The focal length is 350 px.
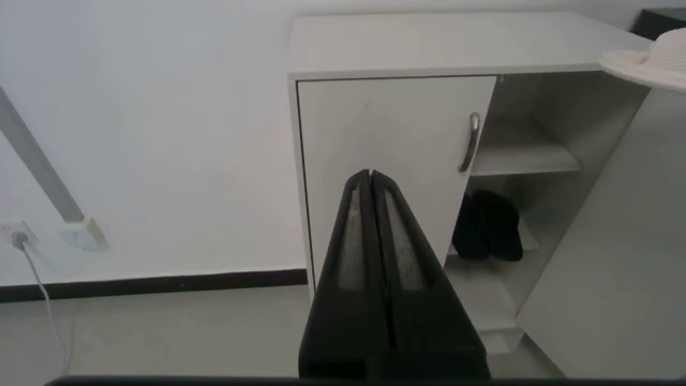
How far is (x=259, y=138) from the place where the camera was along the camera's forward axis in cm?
70.8

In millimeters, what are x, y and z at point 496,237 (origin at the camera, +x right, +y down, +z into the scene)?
(311, 80, 700)

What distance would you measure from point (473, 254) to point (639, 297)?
252mm

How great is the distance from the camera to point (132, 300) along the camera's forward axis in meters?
0.961

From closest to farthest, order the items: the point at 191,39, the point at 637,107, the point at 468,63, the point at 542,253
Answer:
the point at 468,63 < the point at 637,107 < the point at 191,39 < the point at 542,253

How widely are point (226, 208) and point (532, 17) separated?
2.329 feet

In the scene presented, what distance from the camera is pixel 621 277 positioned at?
53.6cm

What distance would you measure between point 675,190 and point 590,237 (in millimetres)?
146

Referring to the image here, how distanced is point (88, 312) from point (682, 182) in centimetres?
127.2

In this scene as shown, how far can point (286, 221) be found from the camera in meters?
0.861

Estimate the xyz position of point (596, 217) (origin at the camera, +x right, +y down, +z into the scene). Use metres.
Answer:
(0.404, 0.031, 0.549)

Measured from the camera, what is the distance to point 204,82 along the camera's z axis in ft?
2.058

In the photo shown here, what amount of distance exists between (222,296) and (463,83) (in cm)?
85.0

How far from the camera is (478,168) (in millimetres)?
554

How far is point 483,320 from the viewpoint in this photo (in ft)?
2.621

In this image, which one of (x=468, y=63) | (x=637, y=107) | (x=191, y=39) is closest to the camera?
(x=468, y=63)

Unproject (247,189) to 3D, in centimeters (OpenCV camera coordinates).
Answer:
(-21.5, -1.9, 78.7)

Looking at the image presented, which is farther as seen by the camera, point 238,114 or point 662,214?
point 238,114

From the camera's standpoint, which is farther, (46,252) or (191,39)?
(46,252)

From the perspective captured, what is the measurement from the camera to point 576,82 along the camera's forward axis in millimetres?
584

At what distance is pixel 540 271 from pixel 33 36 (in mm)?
1004

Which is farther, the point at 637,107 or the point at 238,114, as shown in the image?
the point at 238,114

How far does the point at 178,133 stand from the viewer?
686 mm
